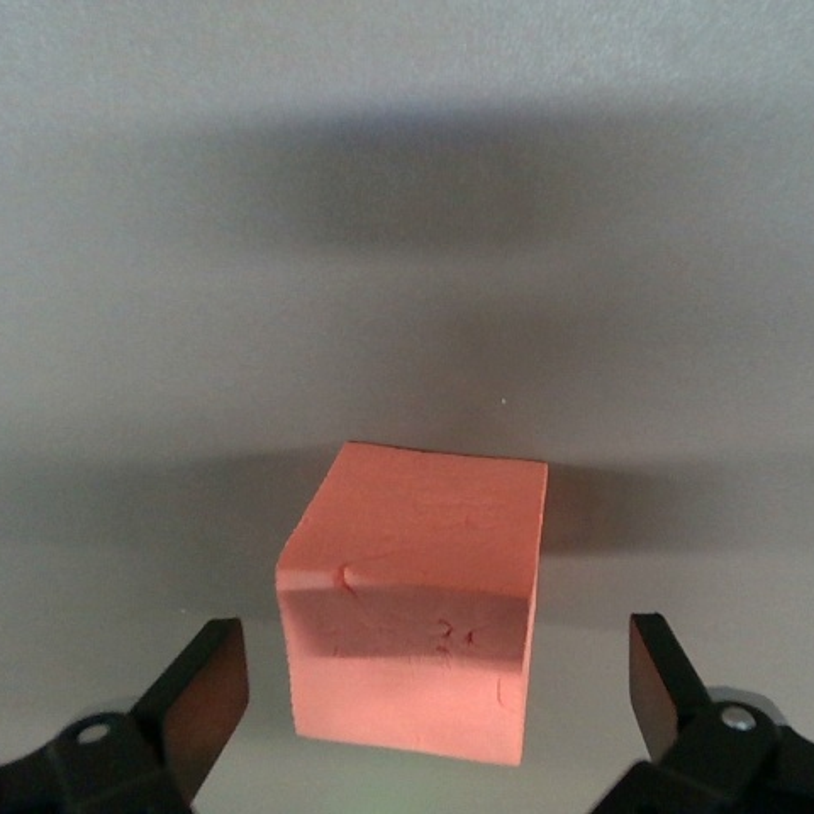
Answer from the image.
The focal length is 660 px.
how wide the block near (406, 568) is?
My estimate is 6.0 centimeters.

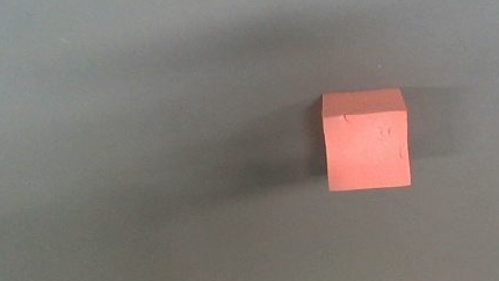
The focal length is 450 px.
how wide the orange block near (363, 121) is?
My estimate is 6.0 centimeters.

